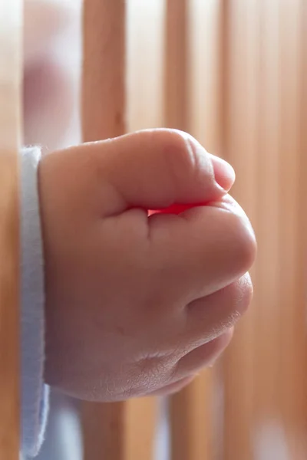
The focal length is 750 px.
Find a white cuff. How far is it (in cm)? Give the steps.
Pixel: (31, 310)
Opposite edges: (29, 149), (34, 455)
Size in the image = √((34 - 29)² + (455 - 149)²) = 306 px
True size ≈ 5.7 cm
Depth = focal length × true size / size in the image = 750 × 5.7 / 306 = 14.0 cm
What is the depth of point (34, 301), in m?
0.137
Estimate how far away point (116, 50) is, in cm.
19.4
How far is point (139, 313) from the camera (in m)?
0.145
